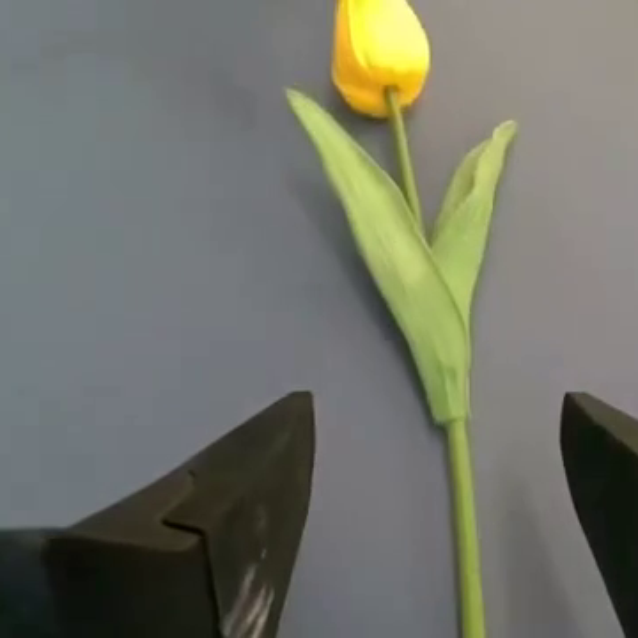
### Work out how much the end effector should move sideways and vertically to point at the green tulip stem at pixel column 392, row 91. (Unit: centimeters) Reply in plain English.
Depth aside, aligning with the green tulip stem at pixel column 392, row 91 needs a move of 0.9 centimetres to the left and 6.1 centimetres up.

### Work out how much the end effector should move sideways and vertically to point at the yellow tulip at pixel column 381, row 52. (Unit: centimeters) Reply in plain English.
Depth aside, aligning with the yellow tulip at pixel column 381, row 52 needs a move of 1.3 centimetres to the left and 7.2 centimetres up.

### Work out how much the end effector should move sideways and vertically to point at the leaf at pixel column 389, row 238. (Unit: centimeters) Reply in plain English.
Depth aside, aligning with the leaf at pixel column 389, row 238 needs a move of 1.0 centimetres to the left and 2.1 centimetres up.

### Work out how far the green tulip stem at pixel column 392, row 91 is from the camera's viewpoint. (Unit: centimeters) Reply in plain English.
The green tulip stem at pixel column 392, row 91 lies at roughly 19.1 centimetres from the camera.

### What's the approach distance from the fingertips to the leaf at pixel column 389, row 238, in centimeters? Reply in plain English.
Along the tool axis, the leaf at pixel column 389, row 238 sits beyond the tool tip by 6.1 centimetres.

